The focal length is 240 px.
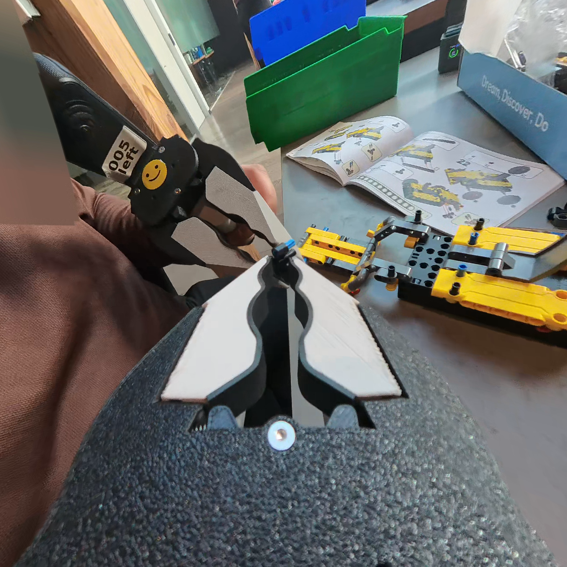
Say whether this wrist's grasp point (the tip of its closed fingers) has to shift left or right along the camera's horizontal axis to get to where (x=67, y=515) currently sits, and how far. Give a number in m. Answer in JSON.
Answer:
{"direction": "left", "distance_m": 0.039}

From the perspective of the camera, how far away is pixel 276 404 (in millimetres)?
216

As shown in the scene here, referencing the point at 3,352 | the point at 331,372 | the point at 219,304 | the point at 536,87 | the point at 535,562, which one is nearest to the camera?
the point at 535,562

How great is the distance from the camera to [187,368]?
70 millimetres

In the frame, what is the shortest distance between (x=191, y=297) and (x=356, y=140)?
0.345 meters

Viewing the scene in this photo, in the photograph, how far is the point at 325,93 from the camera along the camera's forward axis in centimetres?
43.0

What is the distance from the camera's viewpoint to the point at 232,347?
77 millimetres

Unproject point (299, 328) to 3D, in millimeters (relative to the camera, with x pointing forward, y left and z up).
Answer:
(220, -15, -42)

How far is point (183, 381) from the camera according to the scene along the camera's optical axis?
0.220ft

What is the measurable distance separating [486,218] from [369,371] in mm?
236

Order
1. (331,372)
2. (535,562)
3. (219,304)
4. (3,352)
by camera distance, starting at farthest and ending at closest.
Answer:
(3,352) > (219,304) > (331,372) > (535,562)

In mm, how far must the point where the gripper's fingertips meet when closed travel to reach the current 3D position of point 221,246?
51

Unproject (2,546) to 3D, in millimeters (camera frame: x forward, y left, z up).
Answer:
(127, 150, -140)

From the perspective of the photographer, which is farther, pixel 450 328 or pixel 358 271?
pixel 358 271

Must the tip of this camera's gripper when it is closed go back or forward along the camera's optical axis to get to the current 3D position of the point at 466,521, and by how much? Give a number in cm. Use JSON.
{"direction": "back", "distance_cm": 11.2}

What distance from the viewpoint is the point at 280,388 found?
0.213m

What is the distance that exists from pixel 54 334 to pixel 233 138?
3589mm

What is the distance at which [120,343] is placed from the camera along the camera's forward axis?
21.3 centimetres

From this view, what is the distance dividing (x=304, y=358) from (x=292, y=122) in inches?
20.08

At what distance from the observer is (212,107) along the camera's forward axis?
486.7cm

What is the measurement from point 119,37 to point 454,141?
0.899m

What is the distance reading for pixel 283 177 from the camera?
0.413 meters

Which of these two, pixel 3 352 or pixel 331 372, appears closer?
pixel 331 372

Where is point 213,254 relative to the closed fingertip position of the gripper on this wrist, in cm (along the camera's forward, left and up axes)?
(2.3, 5.1, 0.7)

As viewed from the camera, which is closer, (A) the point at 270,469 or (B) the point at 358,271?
(A) the point at 270,469

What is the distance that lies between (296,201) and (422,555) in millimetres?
354

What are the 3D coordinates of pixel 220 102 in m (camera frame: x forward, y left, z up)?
(4.879, 1.299, 3.716)
